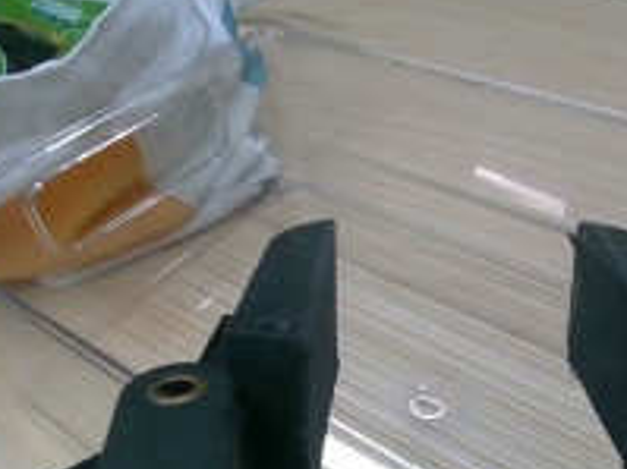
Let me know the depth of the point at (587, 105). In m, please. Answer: 0.354 m
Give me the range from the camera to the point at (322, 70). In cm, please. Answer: 42.6 cm
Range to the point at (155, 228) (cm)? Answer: 30.0 cm
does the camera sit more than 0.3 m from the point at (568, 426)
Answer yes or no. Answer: No
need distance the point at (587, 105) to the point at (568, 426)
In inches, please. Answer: 8.1 in
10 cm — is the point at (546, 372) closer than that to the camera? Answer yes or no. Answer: No
